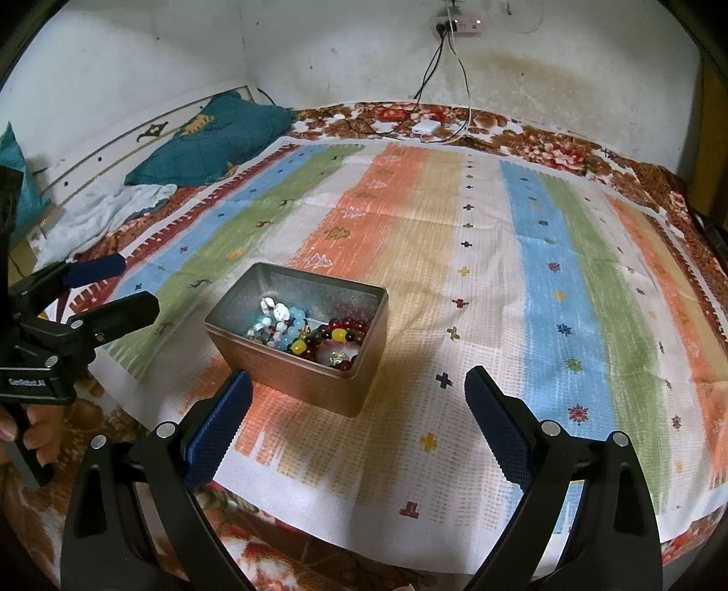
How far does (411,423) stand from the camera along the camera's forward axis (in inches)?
7.93

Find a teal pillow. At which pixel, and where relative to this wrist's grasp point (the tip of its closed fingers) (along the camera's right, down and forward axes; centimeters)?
(214, 137), offset (-47.4, -55.0, 56.3)

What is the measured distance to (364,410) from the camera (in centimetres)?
22.4

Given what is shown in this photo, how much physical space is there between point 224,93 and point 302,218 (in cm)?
99.1

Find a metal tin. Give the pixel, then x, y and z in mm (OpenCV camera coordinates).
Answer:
(314,387), at (-36, 67, 202)

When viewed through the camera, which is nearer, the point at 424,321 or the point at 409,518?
the point at 409,518

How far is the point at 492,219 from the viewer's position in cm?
42.6

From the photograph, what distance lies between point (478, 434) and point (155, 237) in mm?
636

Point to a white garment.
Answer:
(114, 205)

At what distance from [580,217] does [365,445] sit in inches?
23.20

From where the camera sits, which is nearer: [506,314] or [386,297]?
[386,297]

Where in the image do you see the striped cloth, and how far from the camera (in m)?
[455,227], 0.412 m

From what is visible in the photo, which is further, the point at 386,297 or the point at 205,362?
the point at 205,362

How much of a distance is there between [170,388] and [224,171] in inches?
24.88

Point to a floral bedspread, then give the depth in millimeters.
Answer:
(560, 150), 671 millimeters

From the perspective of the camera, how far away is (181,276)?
365 millimetres

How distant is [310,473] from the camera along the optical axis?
0.181 metres

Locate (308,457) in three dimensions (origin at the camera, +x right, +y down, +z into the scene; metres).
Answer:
(-0.043, 0.125, 0.191)

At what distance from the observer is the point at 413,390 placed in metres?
0.221

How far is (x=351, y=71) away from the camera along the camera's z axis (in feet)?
2.879

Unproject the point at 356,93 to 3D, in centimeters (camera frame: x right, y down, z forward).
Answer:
(-2.9, -86.4, 95.4)

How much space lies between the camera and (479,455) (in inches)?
7.09
